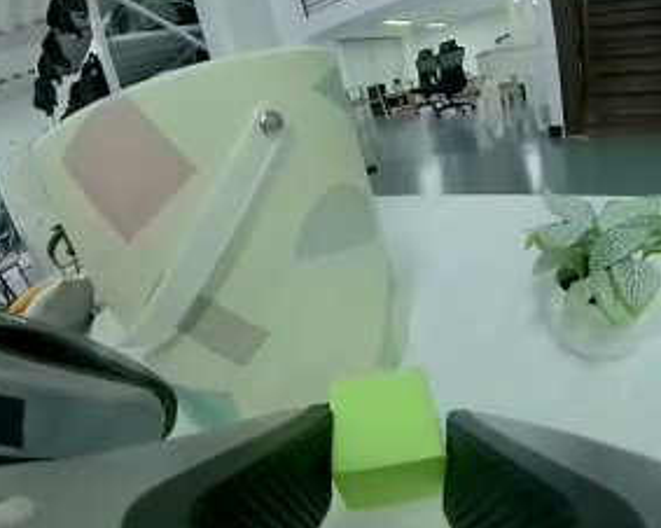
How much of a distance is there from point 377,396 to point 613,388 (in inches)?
5.07

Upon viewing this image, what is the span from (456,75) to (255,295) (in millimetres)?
5107

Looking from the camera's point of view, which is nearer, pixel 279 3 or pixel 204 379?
pixel 204 379

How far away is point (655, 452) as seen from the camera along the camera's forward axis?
0.104 metres

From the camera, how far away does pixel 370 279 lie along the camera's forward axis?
0.611 feet

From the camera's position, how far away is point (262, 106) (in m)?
0.129

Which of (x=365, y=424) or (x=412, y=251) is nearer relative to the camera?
(x=365, y=424)

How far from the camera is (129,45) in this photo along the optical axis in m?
1.295

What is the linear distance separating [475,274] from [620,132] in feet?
8.759

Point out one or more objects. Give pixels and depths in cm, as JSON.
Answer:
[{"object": "container", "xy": [227, 251], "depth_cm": 13.9}, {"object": "green block", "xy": [381, 433], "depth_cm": 10.4}]

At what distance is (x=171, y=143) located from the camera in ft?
0.399

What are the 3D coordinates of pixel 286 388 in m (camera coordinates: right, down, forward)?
(-0.023, 0.061, 0.171)

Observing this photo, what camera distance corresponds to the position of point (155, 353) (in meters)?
0.165

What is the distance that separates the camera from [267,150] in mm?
134

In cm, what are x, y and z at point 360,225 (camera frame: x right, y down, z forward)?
(1.5, -2.0, 17.9)

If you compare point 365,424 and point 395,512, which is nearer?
point 365,424

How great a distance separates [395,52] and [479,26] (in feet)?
4.597

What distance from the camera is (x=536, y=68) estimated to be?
2176mm
